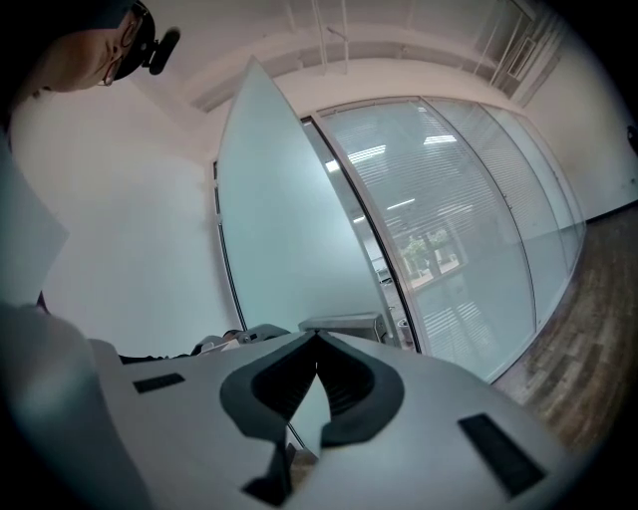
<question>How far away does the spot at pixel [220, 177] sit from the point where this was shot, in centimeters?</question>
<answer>Its depth is about 97.4 cm.</answer>
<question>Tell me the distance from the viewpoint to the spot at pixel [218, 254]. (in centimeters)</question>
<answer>About 85.3 cm from the camera.</answer>
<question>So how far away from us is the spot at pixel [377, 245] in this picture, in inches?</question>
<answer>Depth: 29.1 in.</answer>
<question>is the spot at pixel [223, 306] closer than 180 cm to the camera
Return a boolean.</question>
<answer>true</answer>
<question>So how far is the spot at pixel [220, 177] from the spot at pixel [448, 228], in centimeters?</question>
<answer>The distance is about 158.5 cm.</answer>
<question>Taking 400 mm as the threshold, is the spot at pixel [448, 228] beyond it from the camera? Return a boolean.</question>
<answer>true</answer>
